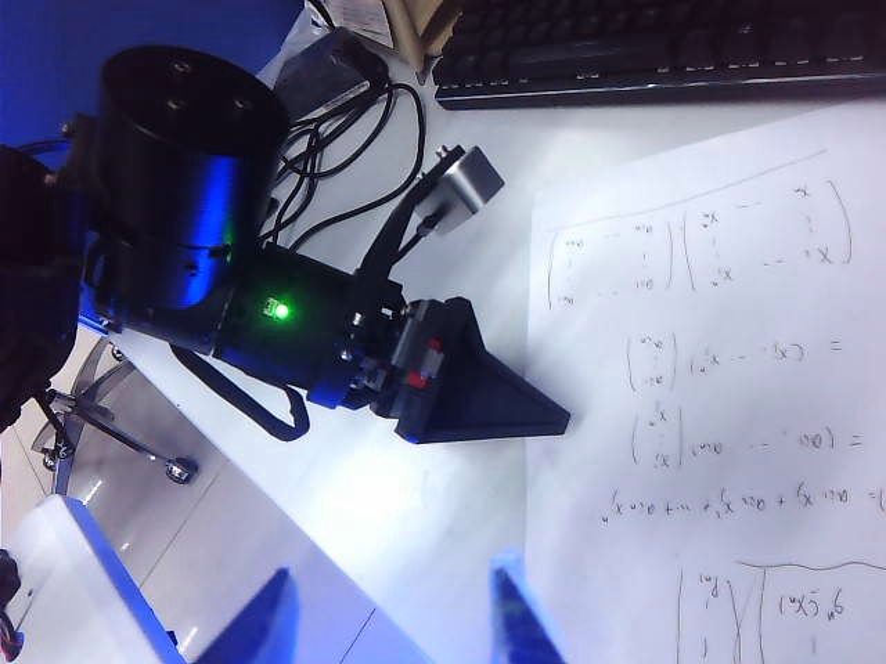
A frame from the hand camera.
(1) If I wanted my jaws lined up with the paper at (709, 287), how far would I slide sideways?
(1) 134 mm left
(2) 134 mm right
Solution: 2
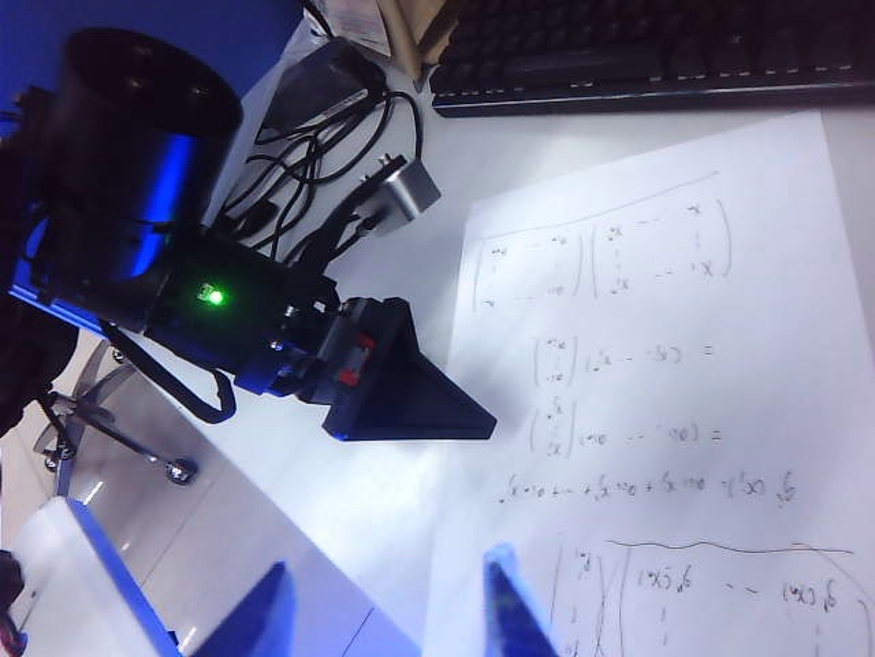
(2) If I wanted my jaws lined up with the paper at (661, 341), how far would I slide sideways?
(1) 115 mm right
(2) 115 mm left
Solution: 1
